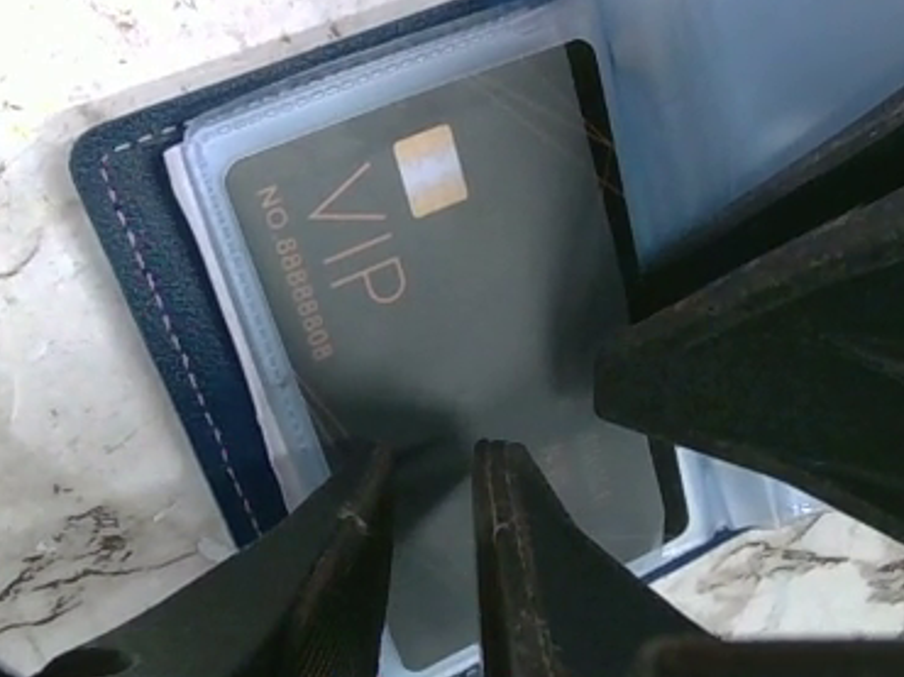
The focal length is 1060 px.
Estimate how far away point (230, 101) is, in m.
0.14
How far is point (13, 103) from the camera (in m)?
0.13
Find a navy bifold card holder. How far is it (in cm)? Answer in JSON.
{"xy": [614, 86], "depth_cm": 15.6}
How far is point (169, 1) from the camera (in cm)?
13.4
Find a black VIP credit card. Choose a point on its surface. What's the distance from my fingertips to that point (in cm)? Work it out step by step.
Where the fingertips would meet: pixel (432, 463), depth ~ 14.9 cm
Black VIP credit card: pixel (426, 213), depth ~ 14.8 cm
Forward = object depth - fingertip depth = 14.8 - 14.9 = -0.1 cm
Right of the fingertips ~ -0.1 cm
Down from the fingertips ~ -3.5 cm
Straight-line distance = sqrt(forward**2 + right**2 + down**2) = sqrt((-0.1)**2 + (-0.1)**2 + (-3.5)**2) = 3.5 cm
